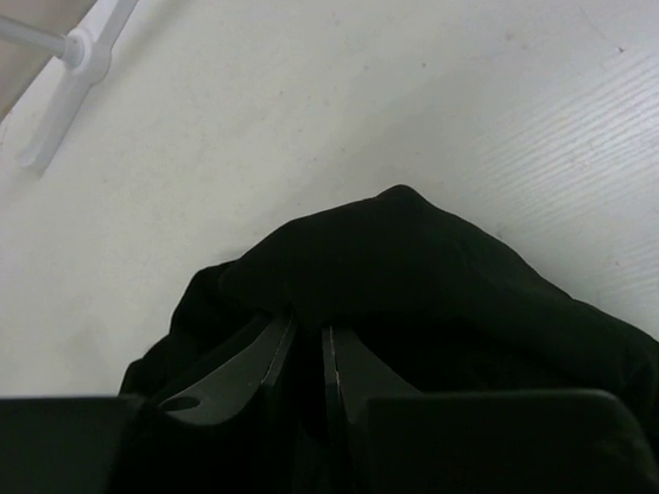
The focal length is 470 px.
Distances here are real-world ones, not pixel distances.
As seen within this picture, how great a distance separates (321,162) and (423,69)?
0.107 m

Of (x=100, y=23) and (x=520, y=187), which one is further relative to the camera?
(x=100, y=23)

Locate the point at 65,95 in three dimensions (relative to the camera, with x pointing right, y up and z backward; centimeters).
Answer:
(-32.5, 18.7, -57.5)

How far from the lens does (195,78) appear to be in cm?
47.4

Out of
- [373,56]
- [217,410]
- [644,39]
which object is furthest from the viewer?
[373,56]

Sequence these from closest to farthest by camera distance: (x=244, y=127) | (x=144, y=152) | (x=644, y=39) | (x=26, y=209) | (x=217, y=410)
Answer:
(x=217, y=410) < (x=644, y=39) < (x=244, y=127) < (x=144, y=152) < (x=26, y=209)

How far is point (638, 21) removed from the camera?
0.894 ft

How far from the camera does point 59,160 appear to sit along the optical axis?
612mm

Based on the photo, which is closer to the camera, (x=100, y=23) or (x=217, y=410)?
(x=217, y=410)

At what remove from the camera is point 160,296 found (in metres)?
0.498

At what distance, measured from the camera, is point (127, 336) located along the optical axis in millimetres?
530

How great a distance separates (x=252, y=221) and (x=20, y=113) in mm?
476

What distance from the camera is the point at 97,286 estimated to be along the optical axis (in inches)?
22.15

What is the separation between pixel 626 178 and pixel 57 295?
2.099 feet

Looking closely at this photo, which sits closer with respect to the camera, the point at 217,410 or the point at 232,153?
the point at 217,410

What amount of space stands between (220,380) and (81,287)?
1.883ft

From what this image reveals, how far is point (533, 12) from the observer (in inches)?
11.93

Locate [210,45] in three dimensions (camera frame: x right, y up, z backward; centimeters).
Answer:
(-11.7, 19.8, -46.2)

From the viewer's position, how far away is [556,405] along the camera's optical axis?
0.110 ft

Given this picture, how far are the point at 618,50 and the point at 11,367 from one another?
2.662ft

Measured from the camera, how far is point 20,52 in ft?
2.069

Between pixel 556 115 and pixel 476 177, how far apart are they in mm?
61

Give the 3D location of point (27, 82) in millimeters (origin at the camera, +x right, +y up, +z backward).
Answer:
(-428, 234, -662)
